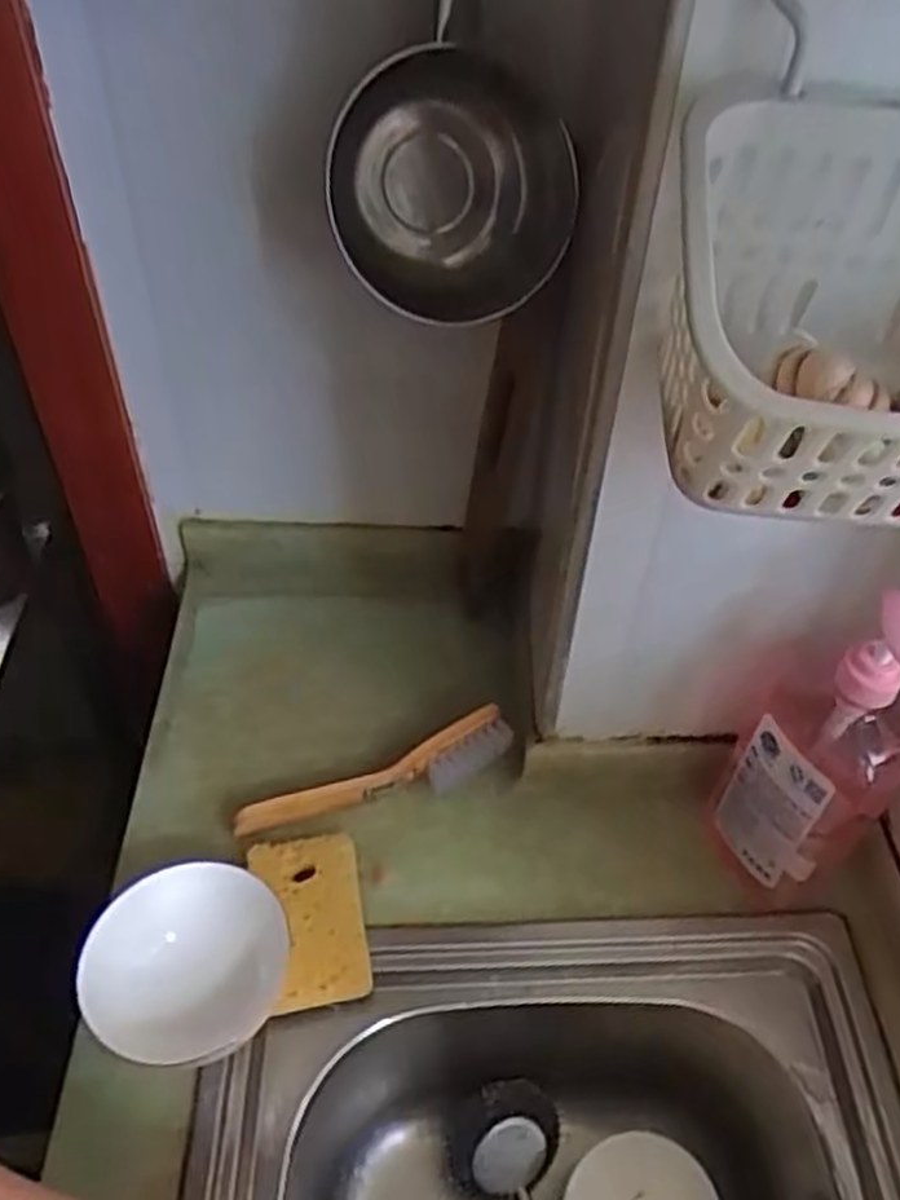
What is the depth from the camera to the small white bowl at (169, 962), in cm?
56.8
